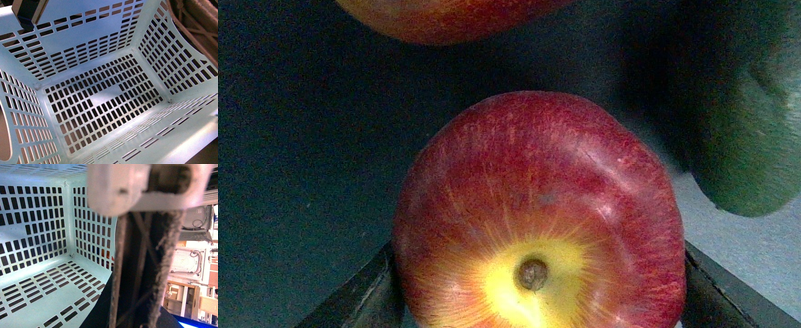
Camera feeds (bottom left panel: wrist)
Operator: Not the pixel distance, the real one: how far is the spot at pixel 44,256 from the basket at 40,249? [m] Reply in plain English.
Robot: 0.019 m or so.
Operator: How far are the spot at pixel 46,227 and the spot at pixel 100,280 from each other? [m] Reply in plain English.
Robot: Roughly 0.172 m in a straight line.
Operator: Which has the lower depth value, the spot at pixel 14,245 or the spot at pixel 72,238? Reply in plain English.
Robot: The spot at pixel 14,245.
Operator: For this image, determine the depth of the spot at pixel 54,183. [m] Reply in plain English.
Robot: It's about 0.279 m away.
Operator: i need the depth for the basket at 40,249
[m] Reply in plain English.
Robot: 0.319 m or so.
